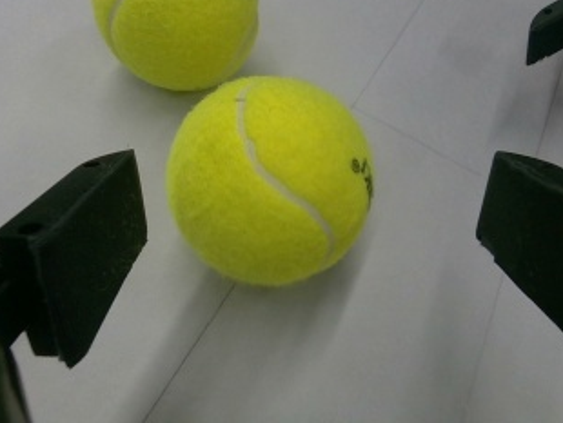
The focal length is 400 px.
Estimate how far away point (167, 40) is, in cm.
14.6
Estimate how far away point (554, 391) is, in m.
0.145
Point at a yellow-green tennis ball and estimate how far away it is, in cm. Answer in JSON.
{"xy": [178, 31], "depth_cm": 14.4}
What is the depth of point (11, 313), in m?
0.063
